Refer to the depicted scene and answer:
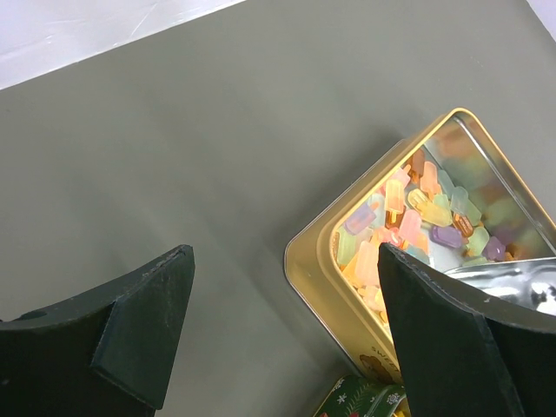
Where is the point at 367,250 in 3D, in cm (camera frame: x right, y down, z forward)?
(5.9, 2.9, 23.5)

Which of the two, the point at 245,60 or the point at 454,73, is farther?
the point at 454,73

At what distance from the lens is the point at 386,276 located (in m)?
0.137

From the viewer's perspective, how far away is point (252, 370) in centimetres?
19.4

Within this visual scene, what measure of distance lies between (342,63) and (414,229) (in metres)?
0.153

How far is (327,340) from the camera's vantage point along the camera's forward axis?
0.714 feet

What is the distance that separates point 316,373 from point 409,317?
0.397 feet

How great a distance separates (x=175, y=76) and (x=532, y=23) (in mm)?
513

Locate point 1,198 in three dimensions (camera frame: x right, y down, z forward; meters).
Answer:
(-0.140, -0.005, 0.167)

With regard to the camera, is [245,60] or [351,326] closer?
[351,326]

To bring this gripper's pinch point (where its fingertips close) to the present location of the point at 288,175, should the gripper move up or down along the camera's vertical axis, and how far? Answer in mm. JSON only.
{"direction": "up", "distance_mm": 42}

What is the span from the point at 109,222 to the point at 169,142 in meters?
0.060

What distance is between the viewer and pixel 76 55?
0.199m

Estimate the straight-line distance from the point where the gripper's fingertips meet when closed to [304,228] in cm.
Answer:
8.2

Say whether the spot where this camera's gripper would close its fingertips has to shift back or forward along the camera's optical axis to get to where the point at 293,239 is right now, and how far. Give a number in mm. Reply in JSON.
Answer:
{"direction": "forward", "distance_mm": 73}

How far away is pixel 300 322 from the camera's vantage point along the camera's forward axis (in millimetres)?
214

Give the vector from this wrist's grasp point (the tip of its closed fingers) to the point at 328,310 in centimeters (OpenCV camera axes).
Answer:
(2.6, 4.1, 5.0)

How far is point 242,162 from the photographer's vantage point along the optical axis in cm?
22.7

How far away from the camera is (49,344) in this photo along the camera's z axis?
6.0 centimetres

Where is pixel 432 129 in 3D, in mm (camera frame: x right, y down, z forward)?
(106, -56, 239)

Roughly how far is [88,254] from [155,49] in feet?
0.455

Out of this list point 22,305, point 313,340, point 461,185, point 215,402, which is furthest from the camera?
point 461,185

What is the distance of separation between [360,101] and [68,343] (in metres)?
0.274

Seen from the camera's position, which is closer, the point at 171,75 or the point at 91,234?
the point at 91,234

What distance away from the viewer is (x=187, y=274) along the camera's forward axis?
0.142 meters

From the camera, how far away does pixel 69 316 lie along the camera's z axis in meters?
0.073

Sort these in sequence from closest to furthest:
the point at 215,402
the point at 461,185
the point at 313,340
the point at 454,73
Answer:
1. the point at 215,402
2. the point at 313,340
3. the point at 461,185
4. the point at 454,73
